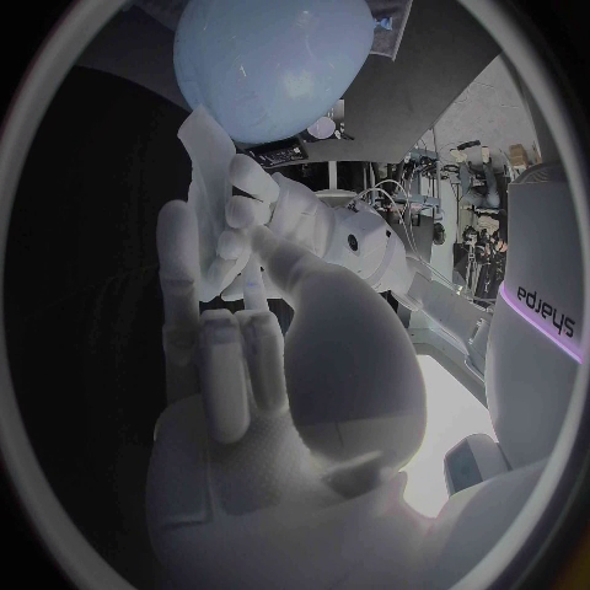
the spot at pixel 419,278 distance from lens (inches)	14.6
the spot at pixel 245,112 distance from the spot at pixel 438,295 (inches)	20.2
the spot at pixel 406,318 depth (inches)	108.3
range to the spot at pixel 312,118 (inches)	5.4
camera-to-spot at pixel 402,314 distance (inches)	108.6
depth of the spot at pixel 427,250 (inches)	44.7
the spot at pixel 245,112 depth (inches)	4.2
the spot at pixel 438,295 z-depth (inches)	13.5
